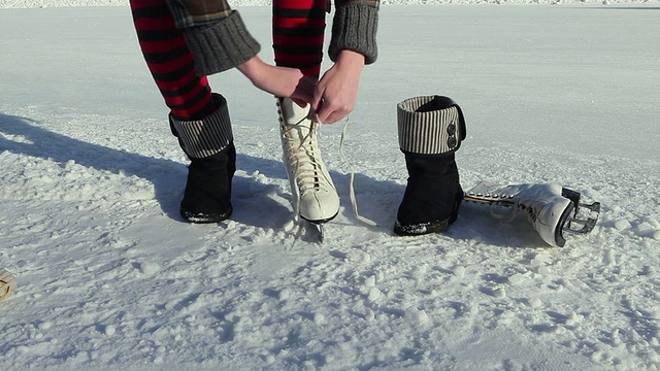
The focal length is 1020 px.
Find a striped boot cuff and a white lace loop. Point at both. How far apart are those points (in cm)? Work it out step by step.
Striped boot cuff: pixel (430, 125), depth ≈ 196.4 cm
White lace loop: pixel (352, 179), depth ≈ 201.1 cm
Gap in the image plane ≈ 18.3 cm
Depth gap = 201.1 − 196.4 = 4.7 cm
Total distance = √(gap in the image plane² + depth gap²) = √(18.3² + 4.7²) = 18.9 cm
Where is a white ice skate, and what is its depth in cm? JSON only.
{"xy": [539, 207], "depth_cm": 192.1}
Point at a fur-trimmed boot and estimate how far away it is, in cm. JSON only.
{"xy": [429, 164], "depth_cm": 199.5}
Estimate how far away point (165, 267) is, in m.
1.860
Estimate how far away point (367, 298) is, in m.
1.728
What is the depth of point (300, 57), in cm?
206.4
